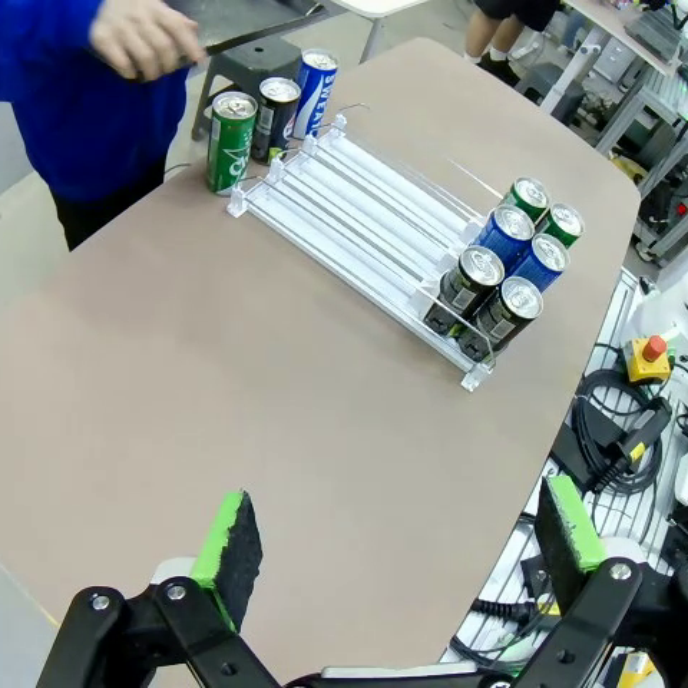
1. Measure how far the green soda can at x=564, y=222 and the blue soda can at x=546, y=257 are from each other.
Around 7.4 centimeters, point to point.
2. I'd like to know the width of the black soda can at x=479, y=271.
I'd say 4.8 centimeters.
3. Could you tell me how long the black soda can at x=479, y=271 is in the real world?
I make the black soda can at x=479, y=271 about 11.5 centimeters.
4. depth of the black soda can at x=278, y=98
Somewhere near 58.3 centimeters.
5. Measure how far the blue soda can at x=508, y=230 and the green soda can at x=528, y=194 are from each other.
Close to 6.9 centimeters.
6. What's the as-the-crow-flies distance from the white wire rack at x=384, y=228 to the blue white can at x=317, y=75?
Roughly 22.8 centimeters in a straight line.
